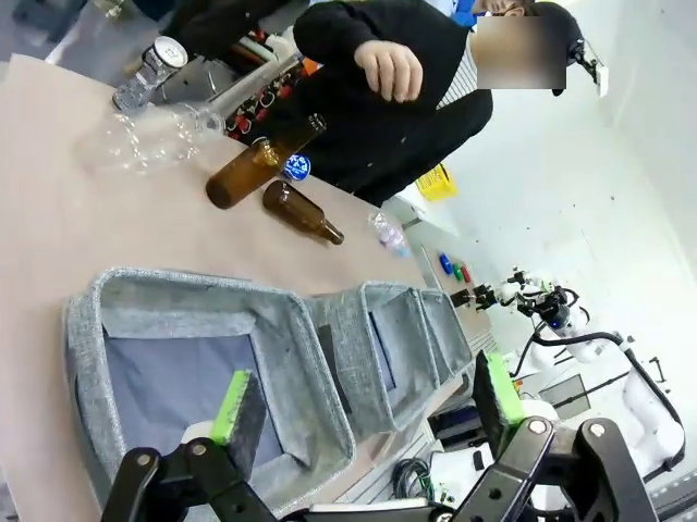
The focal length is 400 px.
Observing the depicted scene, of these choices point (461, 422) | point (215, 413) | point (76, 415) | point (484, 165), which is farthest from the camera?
point (484, 165)

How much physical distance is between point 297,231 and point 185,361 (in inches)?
14.90

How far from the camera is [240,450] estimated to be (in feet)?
0.349

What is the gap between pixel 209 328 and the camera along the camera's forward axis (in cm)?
42.5

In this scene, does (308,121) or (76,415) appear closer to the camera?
(76,415)

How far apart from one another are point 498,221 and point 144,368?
356.1cm

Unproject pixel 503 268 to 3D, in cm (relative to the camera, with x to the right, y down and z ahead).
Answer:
(140.7, 0.8, 344.1)

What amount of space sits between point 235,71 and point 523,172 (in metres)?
2.648

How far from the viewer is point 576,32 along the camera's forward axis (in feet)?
2.323

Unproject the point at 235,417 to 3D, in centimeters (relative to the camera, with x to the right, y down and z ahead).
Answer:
(-3.4, 4.5, 10.9)

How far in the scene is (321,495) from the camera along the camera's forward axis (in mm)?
457

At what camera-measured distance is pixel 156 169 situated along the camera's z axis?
0.460 meters

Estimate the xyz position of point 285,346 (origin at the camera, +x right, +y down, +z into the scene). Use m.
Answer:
(-0.081, 0.100, 0.489)

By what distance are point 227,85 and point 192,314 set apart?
7.702ft

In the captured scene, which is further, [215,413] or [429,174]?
[429,174]

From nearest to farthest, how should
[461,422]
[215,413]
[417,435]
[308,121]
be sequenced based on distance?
[215,413] < [308,121] < [417,435] < [461,422]

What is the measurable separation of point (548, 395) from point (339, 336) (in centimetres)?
249.6

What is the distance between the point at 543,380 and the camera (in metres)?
2.575

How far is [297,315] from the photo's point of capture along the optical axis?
48.3cm

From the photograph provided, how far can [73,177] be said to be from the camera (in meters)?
0.339

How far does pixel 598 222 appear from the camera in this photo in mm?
2966

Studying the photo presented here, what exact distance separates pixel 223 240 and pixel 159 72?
24.3 centimetres

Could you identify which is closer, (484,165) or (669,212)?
(669,212)
